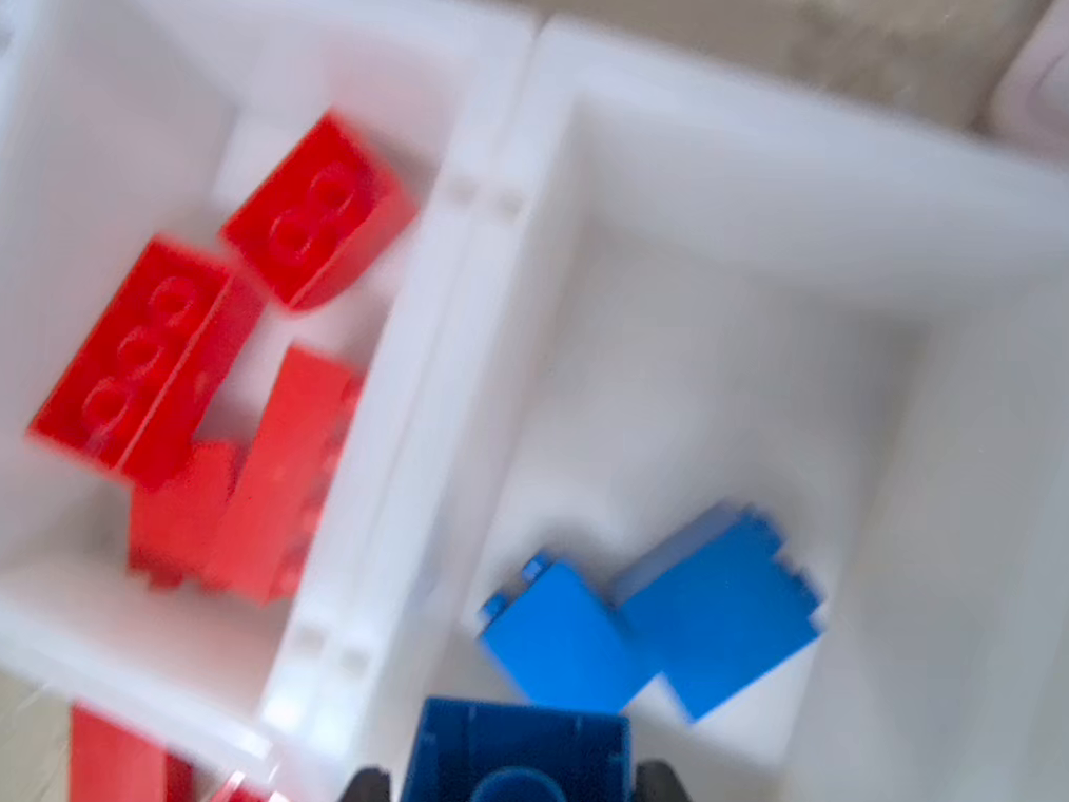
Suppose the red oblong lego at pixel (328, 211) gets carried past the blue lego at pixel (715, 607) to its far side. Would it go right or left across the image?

Right.

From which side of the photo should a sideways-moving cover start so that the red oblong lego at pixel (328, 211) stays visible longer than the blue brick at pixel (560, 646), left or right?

Right.

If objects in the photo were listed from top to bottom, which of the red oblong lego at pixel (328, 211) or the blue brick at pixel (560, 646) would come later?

The blue brick.

